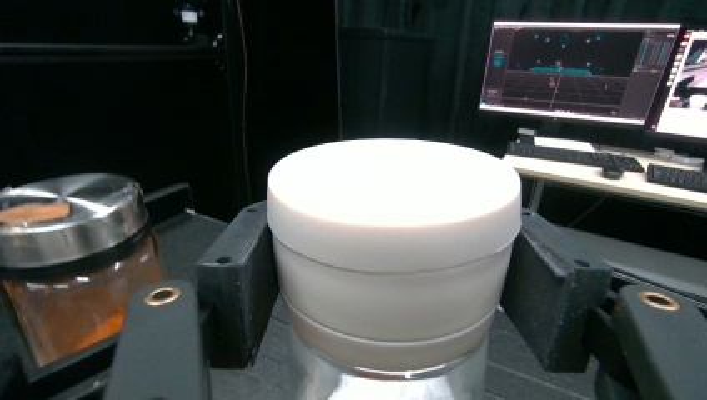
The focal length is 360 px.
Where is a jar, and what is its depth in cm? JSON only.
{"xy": [392, 250], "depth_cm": 6.2}
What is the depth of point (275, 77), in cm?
114.0
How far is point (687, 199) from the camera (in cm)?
104.0
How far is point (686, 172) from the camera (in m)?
1.191
